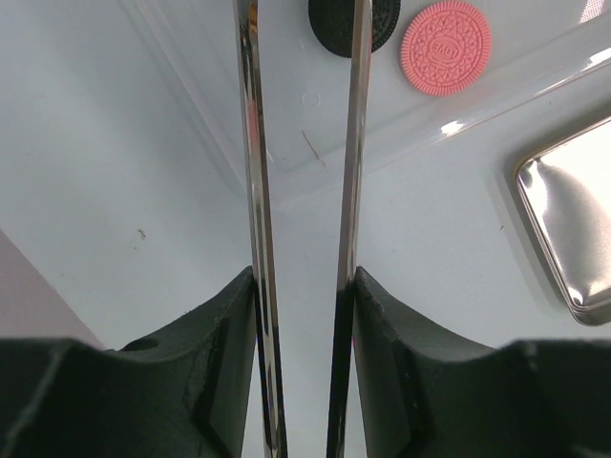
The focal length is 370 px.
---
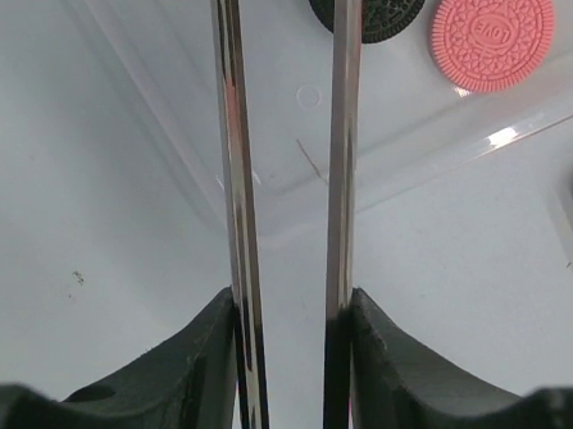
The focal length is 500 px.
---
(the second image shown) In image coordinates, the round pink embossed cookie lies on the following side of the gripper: right.
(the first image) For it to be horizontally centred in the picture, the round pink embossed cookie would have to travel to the left.
